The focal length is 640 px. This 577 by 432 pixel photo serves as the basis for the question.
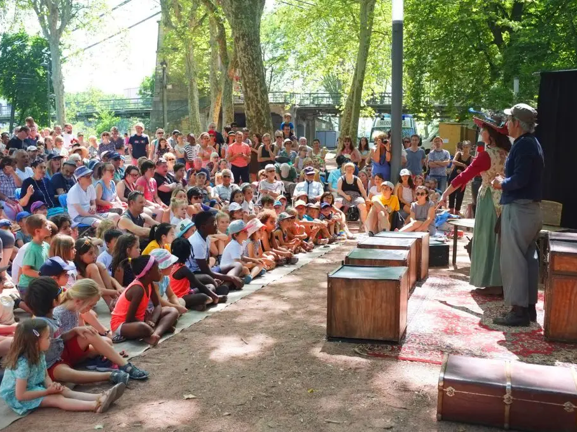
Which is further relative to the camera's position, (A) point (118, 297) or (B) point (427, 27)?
(B) point (427, 27)

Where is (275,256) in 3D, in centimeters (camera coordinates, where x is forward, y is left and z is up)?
(926, 18, -58)

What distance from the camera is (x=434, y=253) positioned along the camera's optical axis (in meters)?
9.08

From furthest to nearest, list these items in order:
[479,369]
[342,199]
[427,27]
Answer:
[427,27] → [342,199] → [479,369]

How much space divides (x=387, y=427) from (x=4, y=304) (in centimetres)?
340

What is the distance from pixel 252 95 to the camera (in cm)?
1719

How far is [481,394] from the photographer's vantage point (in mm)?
3921

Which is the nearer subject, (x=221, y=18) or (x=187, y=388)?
(x=187, y=388)

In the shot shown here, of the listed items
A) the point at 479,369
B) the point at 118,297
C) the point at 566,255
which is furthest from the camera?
the point at 118,297

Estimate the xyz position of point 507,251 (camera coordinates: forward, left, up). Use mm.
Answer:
(6041, -2053, -330)

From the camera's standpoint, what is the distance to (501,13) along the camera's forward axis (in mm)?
21502

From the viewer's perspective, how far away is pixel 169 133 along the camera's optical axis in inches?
1672

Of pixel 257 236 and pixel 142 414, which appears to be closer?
pixel 142 414

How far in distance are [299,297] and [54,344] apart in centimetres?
336

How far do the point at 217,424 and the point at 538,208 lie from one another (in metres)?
3.62

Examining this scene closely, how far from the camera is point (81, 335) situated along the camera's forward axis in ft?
15.5

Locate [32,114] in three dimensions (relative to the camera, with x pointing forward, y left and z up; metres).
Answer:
(46.77, 18.77, 7.49)

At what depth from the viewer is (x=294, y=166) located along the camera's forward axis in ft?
48.7

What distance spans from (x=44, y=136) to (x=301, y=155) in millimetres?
6098

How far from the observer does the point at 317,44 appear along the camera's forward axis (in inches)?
1403

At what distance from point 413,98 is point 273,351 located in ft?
67.0

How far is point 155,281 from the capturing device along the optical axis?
5898mm

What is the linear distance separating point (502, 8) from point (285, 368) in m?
19.7
